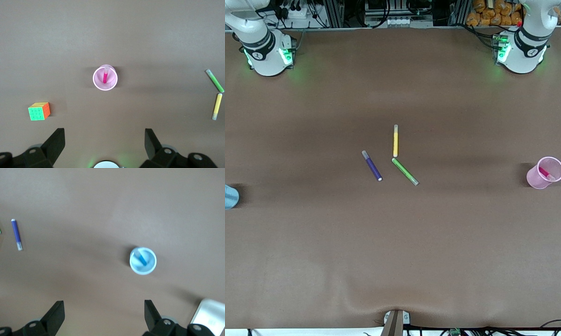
Q: The pink cup at (98, 79), left of the hand or right of it? Reply in plain English.
A: From what I can see, left.
Q: How far does the hand have to reach forward to get level with the pink cup at (98, 79)? Reply in plain English.
A: About 17.0 inches.
Q: What's the tool-frame vertical offset between the gripper's line and the pink cup at (98, 79)? Reply in plain English.
A: Roughly 2.0 inches up.
